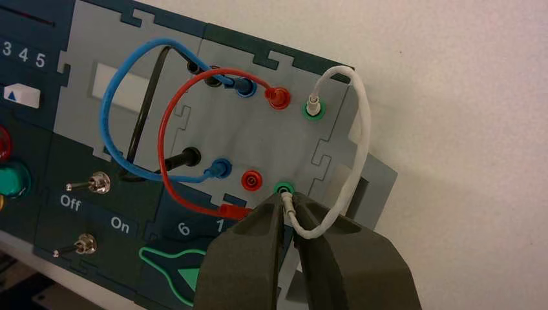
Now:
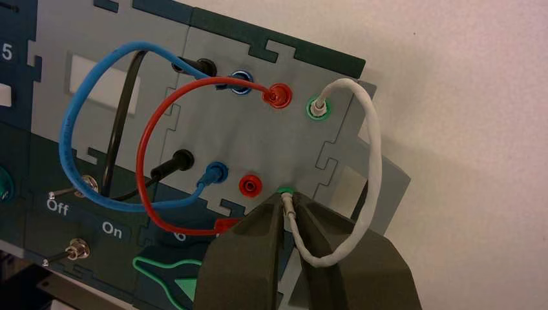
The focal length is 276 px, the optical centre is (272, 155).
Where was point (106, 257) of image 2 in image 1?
[112, 252]
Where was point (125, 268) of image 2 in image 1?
[128, 264]
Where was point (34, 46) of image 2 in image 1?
[65, 55]
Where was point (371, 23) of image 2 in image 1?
[362, 43]
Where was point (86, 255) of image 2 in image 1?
[93, 250]
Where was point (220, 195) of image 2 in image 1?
[224, 190]
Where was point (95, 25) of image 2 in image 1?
[120, 38]
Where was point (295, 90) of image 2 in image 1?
[293, 94]
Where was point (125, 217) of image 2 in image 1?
[133, 212]
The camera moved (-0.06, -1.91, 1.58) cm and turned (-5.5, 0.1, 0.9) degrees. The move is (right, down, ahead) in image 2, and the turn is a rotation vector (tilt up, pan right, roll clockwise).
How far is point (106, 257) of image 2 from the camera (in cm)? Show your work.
In image 1: (112, 252)
Lens distortion: small
With the camera's turn undone = (112, 252) rotated by (5.5, -0.1, -0.9) degrees = (117, 226)
Parallax in y = 226 − 257 = -31 px
Pixels from centre = 226 − 155 = 71 px
Depth = (focal length × move down − pixels from centre × move ahead) ÷ parallax = (276 × (-1.91) − 71 × 1.58) ÷ (-31) = (-527.16 − 112.18) ÷ (-31) = -639.34 ÷ (-31) = 20.6 cm
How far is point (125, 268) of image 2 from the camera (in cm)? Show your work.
In image 1: (128, 264)
Lens distortion: small
With the camera's turn undone = (128, 264) rotated by (5.5, -0.1, -0.9) degrees = (134, 237)
Parallax in y = 237 − 268 = -31 px
Pixels from centre = 237 − 155 = 82 px
Depth = (focal length × move down − pixels from centre × move ahead) ÷ parallax = (276 × (-1.91) − 82 × 1.58) ÷ (-31) = (-527.16 − 129.56) ÷ (-31) = -656.72 ÷ (-31) = 21.2 cm
